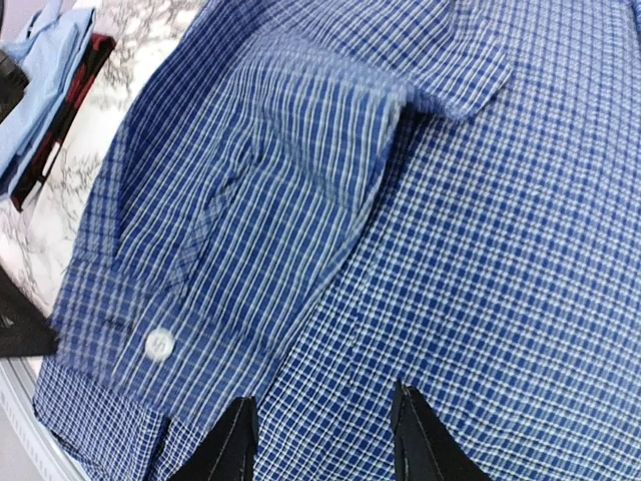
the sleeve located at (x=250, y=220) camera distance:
0.179 meters
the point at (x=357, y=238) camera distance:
0.163 meters
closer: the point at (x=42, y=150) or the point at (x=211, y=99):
The point at (x=211, y=99)
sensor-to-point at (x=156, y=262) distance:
0.186 meters
